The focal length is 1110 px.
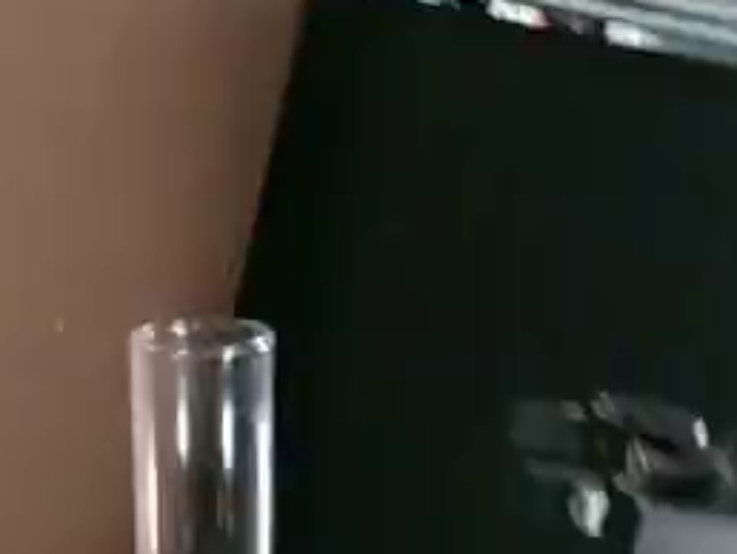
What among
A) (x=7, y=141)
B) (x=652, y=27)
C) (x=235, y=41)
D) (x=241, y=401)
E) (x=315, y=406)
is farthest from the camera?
(x=315, y=406)

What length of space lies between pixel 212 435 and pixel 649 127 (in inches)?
48.54

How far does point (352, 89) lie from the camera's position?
1.37 m

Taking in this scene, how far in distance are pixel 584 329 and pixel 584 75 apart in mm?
295

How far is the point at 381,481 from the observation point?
54.75 inches

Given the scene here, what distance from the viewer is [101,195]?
892 millimetres

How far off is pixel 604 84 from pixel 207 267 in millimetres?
503

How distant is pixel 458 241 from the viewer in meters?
1.36

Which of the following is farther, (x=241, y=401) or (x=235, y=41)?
(x=235, y=41)

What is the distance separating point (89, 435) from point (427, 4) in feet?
2.23

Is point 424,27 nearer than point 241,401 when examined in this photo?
No

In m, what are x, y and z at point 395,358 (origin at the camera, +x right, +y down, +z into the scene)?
(0.031, 0.102, 1.380)

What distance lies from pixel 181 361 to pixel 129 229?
0.85 metres

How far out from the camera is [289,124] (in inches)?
54.62

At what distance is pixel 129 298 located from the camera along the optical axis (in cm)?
100.0

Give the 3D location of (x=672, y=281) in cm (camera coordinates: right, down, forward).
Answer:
(34.9, 0.7, 132.0)

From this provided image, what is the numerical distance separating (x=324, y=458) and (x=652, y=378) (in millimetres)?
411

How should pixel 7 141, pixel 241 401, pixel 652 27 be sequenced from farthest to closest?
pixel 652 27
pixel 7 141
pixel 241 401

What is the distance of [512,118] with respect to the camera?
1337mm

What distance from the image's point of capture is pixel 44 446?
0.86 meters

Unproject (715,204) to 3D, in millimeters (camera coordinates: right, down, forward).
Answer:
(392, -81, 1306)

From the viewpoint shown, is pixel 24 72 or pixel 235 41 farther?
pixel 235 41

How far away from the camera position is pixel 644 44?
1305 mm
